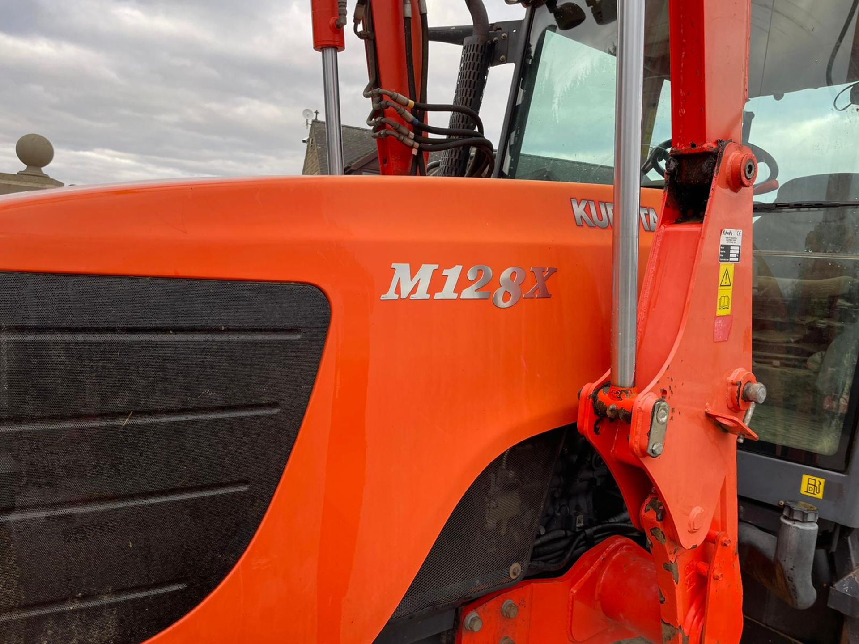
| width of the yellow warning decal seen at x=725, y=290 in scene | 0.1 feet |
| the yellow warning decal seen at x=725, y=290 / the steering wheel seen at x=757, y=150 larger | the steering wheel |
